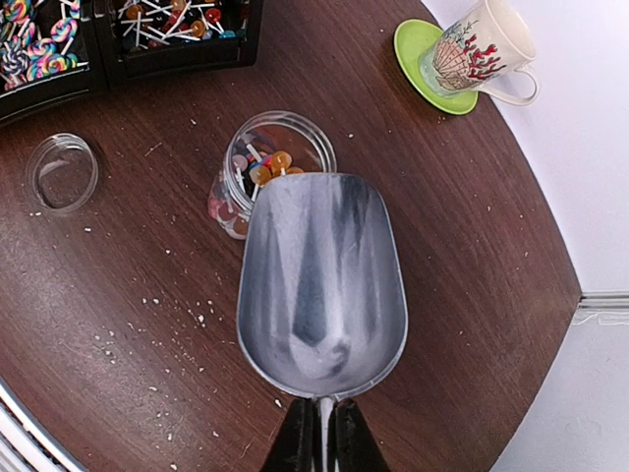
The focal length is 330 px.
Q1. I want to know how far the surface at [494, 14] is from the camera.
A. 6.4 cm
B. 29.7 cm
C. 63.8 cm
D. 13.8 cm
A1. B

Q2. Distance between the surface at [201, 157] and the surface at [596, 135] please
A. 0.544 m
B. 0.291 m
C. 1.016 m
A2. A

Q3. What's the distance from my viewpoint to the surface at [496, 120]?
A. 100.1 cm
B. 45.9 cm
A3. B

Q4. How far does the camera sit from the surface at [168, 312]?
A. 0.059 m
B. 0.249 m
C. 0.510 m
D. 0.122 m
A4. B

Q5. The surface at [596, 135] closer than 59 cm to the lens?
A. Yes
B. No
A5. A

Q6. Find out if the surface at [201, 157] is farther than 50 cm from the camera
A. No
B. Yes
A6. A

